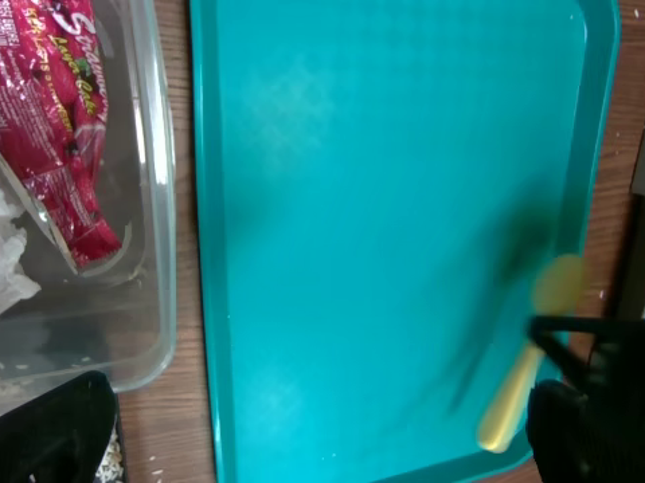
claw tip to the red wrapper seen at (x=15, y=46) distance	214 millimetres
